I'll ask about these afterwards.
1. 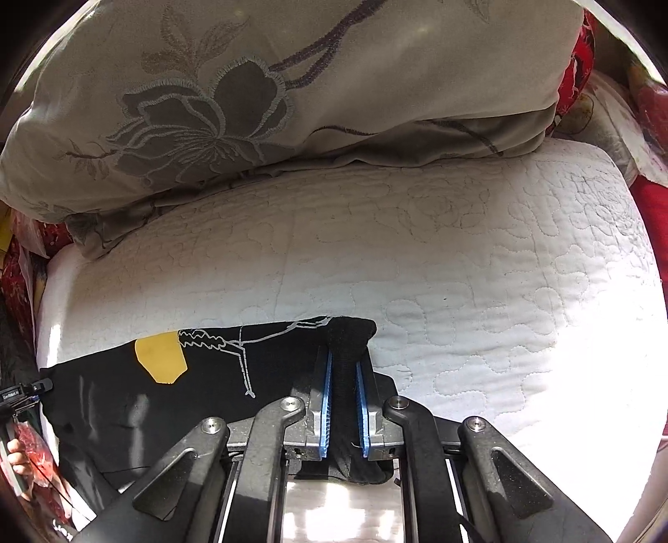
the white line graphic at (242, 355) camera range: 138 mm
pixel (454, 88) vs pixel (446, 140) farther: pixel (446, 140)
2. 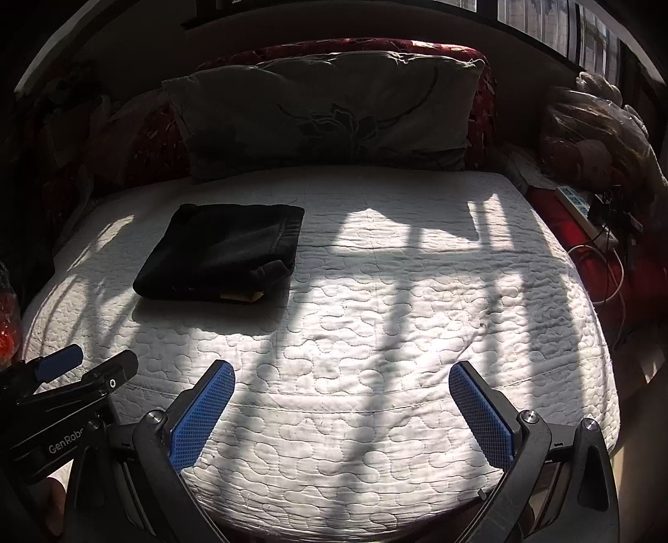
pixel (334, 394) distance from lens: 212 mm
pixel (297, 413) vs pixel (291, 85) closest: pixel (297, 413)
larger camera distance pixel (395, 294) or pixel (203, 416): pixel (395, 294)
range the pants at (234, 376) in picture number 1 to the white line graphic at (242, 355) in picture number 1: 14 mm
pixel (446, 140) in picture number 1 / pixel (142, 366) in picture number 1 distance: 284 mm
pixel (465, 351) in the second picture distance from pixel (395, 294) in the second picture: 97 mm
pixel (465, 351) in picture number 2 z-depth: 227 mm
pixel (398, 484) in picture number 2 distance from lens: 158 mm
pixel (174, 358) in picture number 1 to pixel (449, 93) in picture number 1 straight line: 241 mm
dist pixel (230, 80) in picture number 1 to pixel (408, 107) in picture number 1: 102 mm
